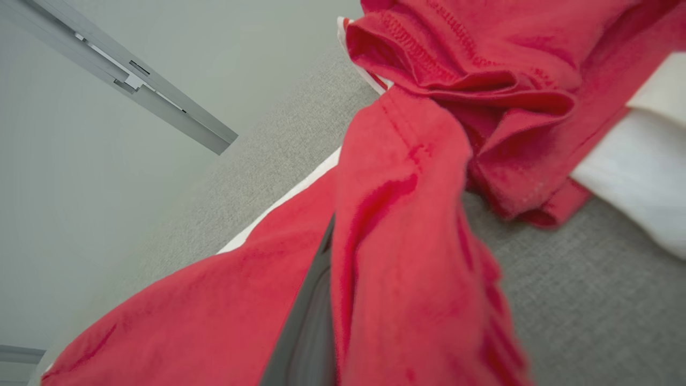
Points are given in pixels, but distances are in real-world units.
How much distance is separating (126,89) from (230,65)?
21.1cm

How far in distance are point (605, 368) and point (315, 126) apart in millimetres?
218

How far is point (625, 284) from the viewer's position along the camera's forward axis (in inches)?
3.22

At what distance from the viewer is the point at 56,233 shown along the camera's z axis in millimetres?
643

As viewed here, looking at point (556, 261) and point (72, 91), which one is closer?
point (556, 261)

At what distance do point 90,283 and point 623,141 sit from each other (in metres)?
1.13

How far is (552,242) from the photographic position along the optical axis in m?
0.10

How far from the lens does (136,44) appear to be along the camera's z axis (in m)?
0.48

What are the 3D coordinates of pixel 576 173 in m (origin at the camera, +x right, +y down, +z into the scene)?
(0.084, -0.006, 0.092)

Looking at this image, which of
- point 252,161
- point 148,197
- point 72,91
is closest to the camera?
point 252,161

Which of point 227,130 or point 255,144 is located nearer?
point 255,144

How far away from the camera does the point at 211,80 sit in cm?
55.9

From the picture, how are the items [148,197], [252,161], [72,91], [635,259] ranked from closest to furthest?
[635,259] < [252,161] < [72,91] < [148,197]

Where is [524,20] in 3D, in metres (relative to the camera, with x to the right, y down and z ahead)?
(0.077, -0.072, 0.108)

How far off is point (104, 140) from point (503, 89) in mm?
746

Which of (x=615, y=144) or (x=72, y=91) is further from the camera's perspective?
(x=72, y=91)

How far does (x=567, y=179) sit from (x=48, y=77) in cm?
76.2

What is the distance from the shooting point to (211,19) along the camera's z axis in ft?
1.63

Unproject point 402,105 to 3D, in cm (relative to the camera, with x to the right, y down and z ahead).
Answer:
(2.8, -3.9, 12.1)

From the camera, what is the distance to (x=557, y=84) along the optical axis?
0.302 ft

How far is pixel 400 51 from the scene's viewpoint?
0.408 feet

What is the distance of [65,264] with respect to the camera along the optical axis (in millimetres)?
703

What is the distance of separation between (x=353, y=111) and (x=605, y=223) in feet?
0.53
